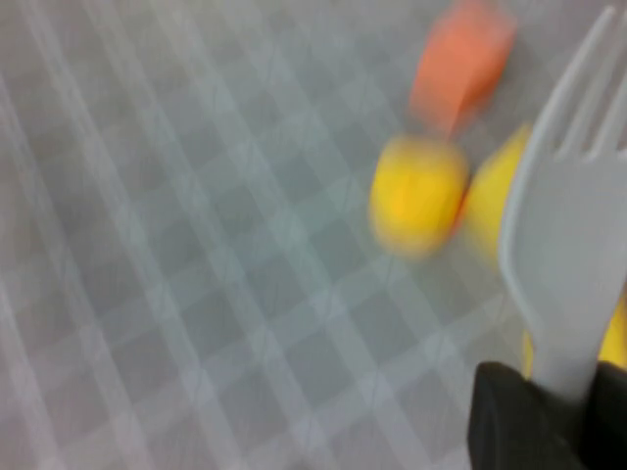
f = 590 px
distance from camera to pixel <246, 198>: 372 mm.
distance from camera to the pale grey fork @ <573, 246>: 129 mm.
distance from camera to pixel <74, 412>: 318 mm.
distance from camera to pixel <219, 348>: 331 mm.
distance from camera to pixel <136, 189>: 379 mm.
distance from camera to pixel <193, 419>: 315 mm.
